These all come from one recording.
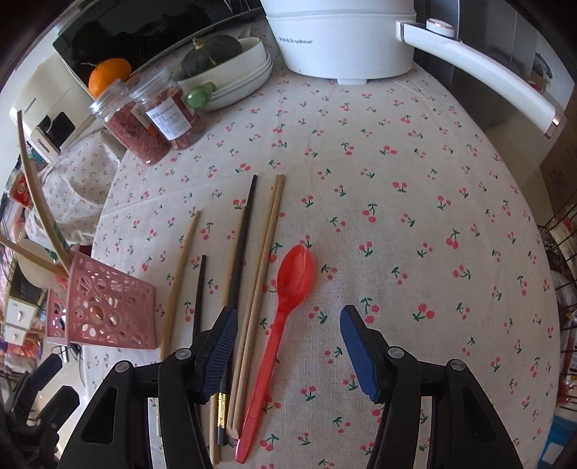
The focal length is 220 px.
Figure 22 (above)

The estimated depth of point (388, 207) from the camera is 6.6 inches.
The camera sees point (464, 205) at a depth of 5.9 inches.
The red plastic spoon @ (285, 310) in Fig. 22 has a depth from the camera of 6.1 inches.
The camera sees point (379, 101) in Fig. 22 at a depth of 8.4 inches.
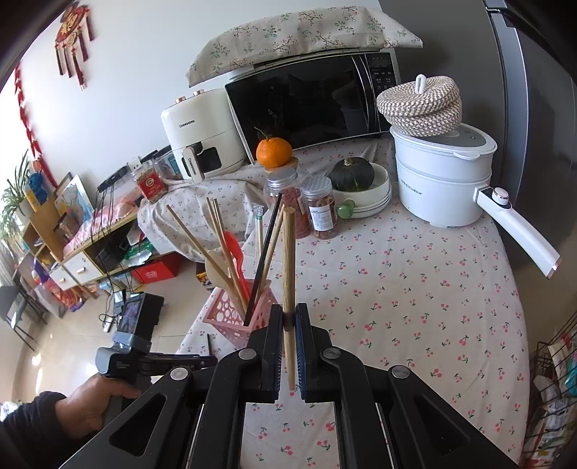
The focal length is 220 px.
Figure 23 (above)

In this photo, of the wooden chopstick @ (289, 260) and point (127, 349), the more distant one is point (127, 349).
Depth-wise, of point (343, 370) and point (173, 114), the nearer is point (343, 370).
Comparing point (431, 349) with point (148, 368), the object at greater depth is point (431, 349).
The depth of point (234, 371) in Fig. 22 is 5.9 inches.
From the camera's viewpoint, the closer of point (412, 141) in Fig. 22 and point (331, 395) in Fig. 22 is point (331, 395) in Fig. 22.
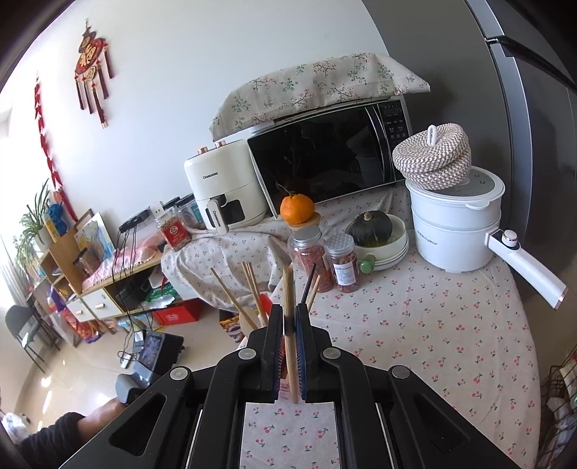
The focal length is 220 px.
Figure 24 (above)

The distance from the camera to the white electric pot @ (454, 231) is 13.0 inches.
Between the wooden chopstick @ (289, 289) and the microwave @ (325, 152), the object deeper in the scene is the microwave.
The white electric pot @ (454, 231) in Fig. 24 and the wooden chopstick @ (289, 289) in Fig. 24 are 14.6 inches apart.
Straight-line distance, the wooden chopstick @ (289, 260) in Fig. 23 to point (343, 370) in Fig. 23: 2.8 inches.
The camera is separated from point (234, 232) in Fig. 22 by 7.6 inches.
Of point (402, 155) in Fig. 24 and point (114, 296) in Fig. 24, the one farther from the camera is point (114, 296) in Fig. 24.
